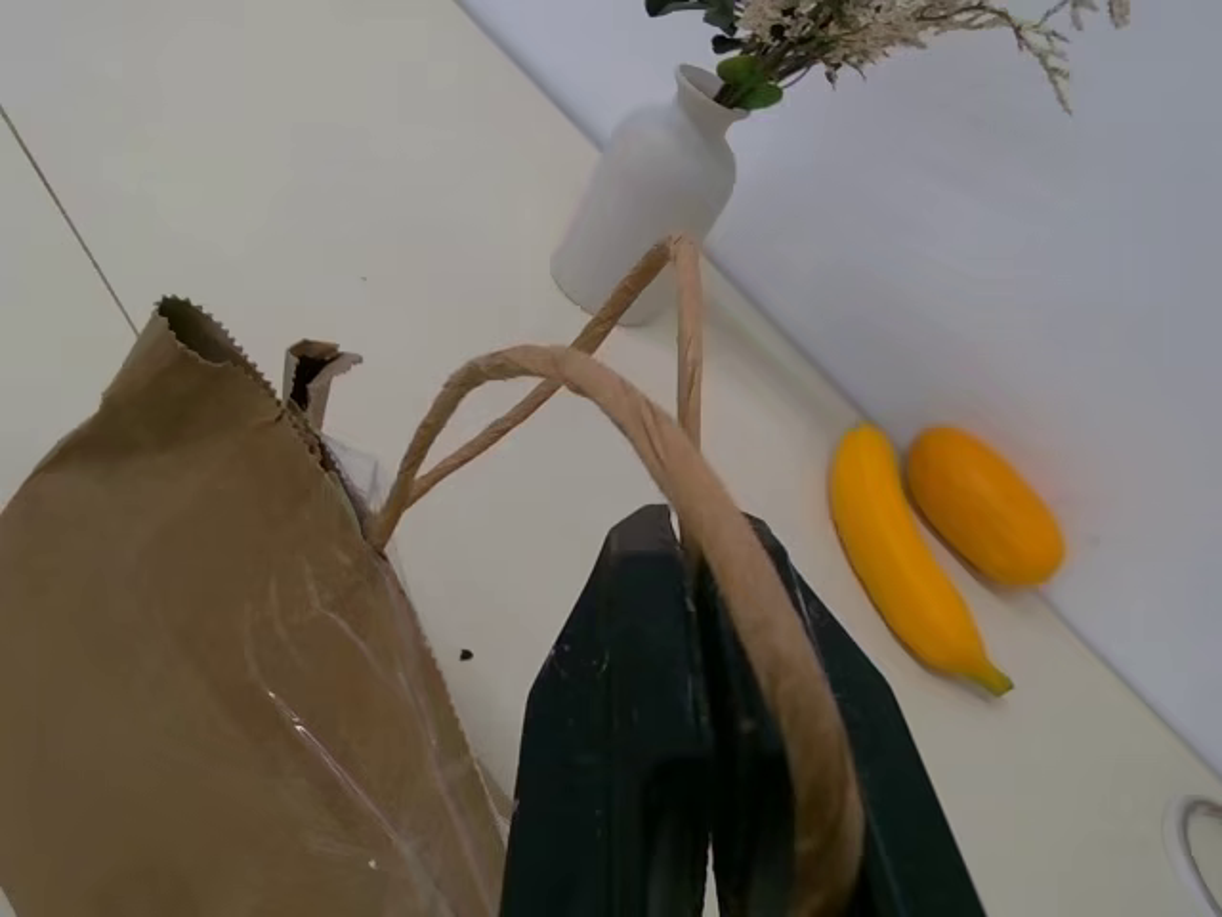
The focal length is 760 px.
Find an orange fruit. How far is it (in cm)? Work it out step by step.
Position in the image: (982, 499)
Endpoints: (913, 438), (1050, 576)
Apparent size = √((1050 - 913)² + (576 - 438)²) = 194 px
Actual size ≈ 11.7 cm
Depth = focal length × actual size / apparent size = 760 × 11.7 / 194 = 45.8 cm
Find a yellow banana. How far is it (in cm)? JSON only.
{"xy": [900, 554], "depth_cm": 40.6}
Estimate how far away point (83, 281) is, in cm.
31.0
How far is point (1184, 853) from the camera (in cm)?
39.5
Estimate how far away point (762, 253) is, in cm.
56.7
